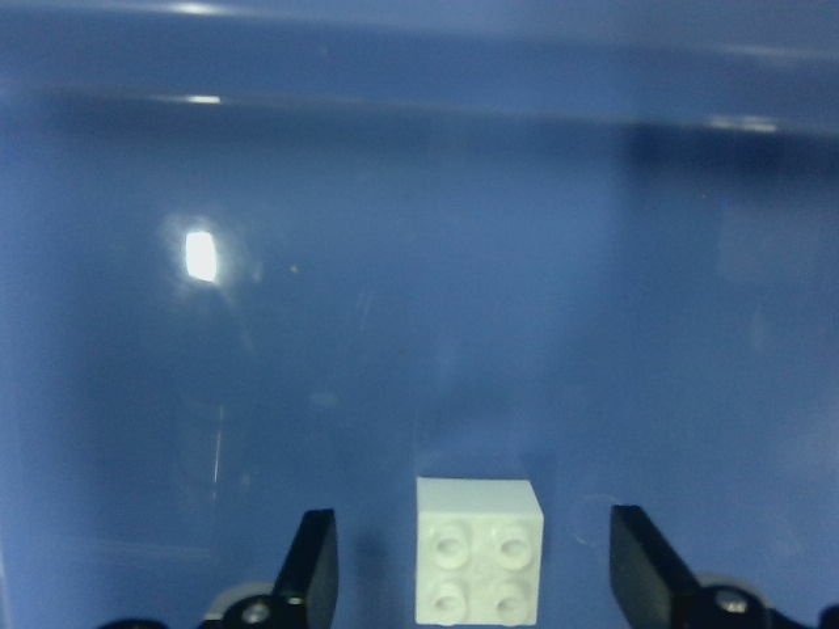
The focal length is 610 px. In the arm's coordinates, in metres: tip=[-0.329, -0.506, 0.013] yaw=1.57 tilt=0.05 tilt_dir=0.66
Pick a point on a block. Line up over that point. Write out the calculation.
Block: pixel (479, 527)
Where the gripper would land: (470, 534)
Offset right in the picture ≈ 0.002 m
Offset up in the picture ≈ 0.005 m
Picture right, in the arm's axes = (cos(yaw), sin(yaw)) = (cos(1.57), sin(1.57)) = (0.001, 1.000)
Picture up, in the arm's axes = (-sin(yaw), cos(yaw)) = (-1.000, 0.001)
Move = offset right × picture right + offset up × picture up = 0.002 × (0.001, 1.000) + 0.005 × (-1.000, 0.001) = (-0.005, 0.002) m
New position = tip + move = (-0.329, -0.506) + (-0.005, 0.002) = (-0.334, -0.504) m
Length of the move = √((-0.005)² + 0.002²) = 0.005 m
Lined up before moving (within 0.02 m)? 0.005 < 0.02, so yes
